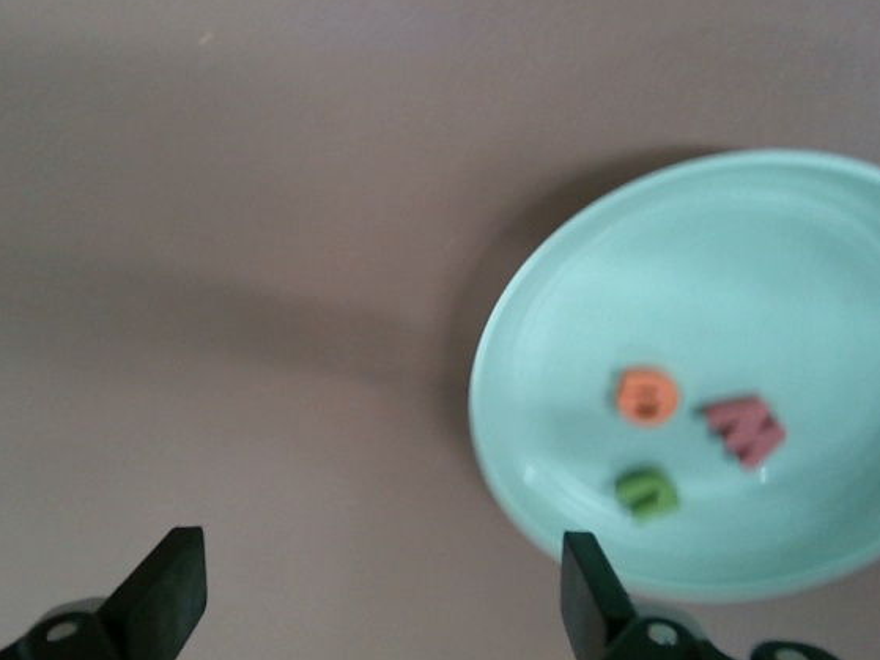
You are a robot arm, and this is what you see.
**camera to the blue plate at <765, 273> distance pls
No need to be exact. Answer in a sentence.**
Seen from the camera, the blue plate at <765, 273> lies at a depth of 236 millimetres.

**Looking at the image, how far left or right of the fingertips is the blue plate at <765, 273>? No need to be exact. Answer in a sentence.**
Compared with the fingertips, the blue plate at <765, 273> sits off to the side by 143 millimetres to the right.

**What's the image-vertical offset of the blue plate at <765, 273> from the gripper's line in the wrist camera? No need to be exact. Answer in a sentence.**
Relative to where the jaws point in the wrist view, the blue plate at <765, 273> is 71 millimetres up.

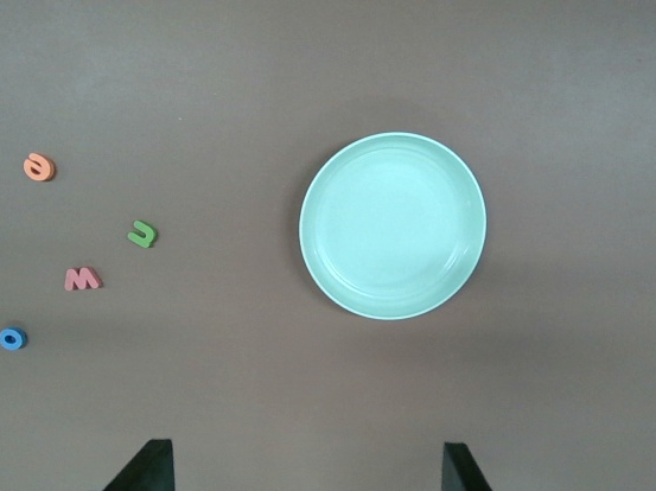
**camera to the blue plate at <393, 218> distance pls
No need to be exact. Answer in a sentence.**
Seen from the camera, the blue plate at <393, 218> lies at a depth of 500 millimetres.

**Looking at the image, how far left or right of the fingertips is the blue plate at <393, 218>? No need to be exact. Answer in a sentence.**
Compared with the fingertips, the blue plate at <393, 218> sits off to the side by 69 millimetres to the right.

**What's the image-vertical offset of the blue plate at <393, 218> from the gripper's line in the wrist camera? No need to be exact. Answer in a sentence.**
Relative to where the jaws point in the wrist view, the blue plate at <393, 218> is 94 millimetres up.

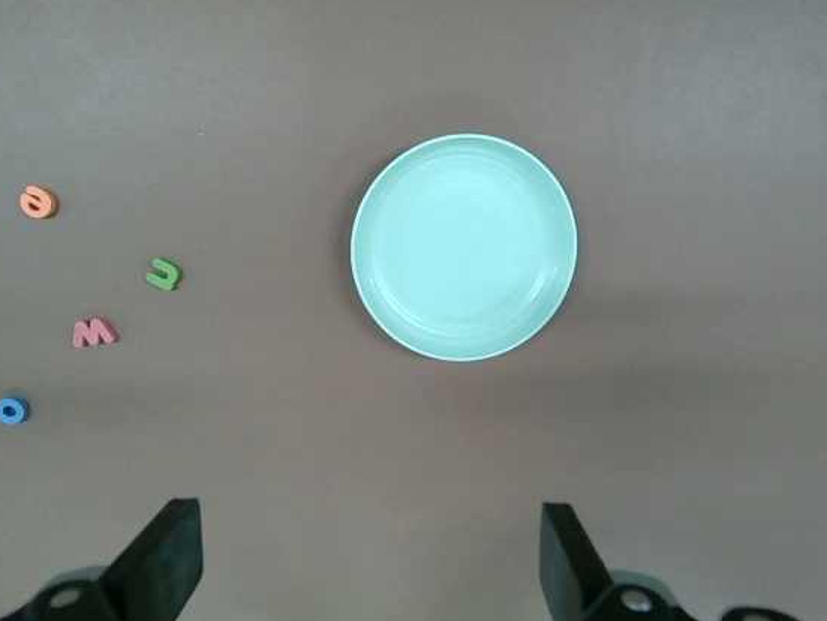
**camera to the blue plate at <465, 228> distance pls
No need to be exact. Answer in a sentence.**
Seen from the camera, the blue plate at <465, 228> lies at a depth of 520 millimetres.

**Looking at the image, how far left or right of the fingertips is the blue plate at <465, 228>? No need to be exact. Answer in a sentence.**
Compared with the fingertips, the blue plate at <465, 228> sits off to the side by 60 millimetres to the right.

**What's the image-vertical offset of the blue plate at <465, 228> from the gripper's line in the wrist camera? No need to be exact. Answer in a sentence.**
Relative to where the jaws point in the wrist view, the blue plate at <465, 228> is 86 millimetres up.

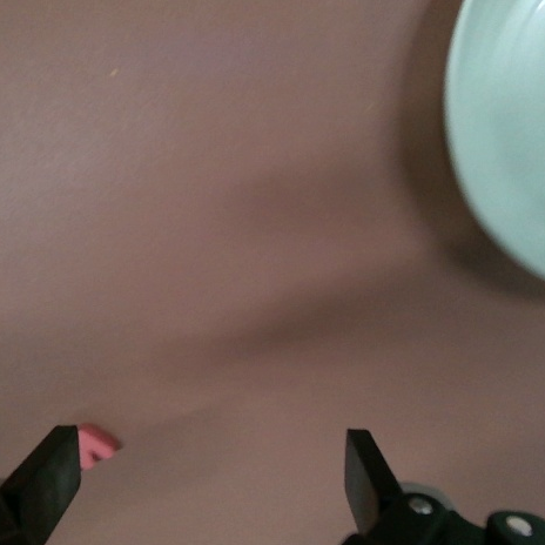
**camera to the green plate at <531, 101> distance pls
No need to be exact. Answer in a sentence.**
Seen from the camera, the green plate at <531, 101> lies at a depth of 211 millimetres.

**Looking at the image, how far left or right of the fingertips is the green plate at <531, 101>? No need to be exact. Answer in a sentence.**
Compared with the fingertips, the green plate at <531, 101> sits off to the side by 145 millimetres to the right.

**What's the image-vertical offset of the green plate at <531, 101> from the gripper's line in the wrist camera? No need to be exact. Answer in a sentence.**
Relative to where the jaws point in the wrist view, the green plate at <531, 101> is 134 millimetres up.

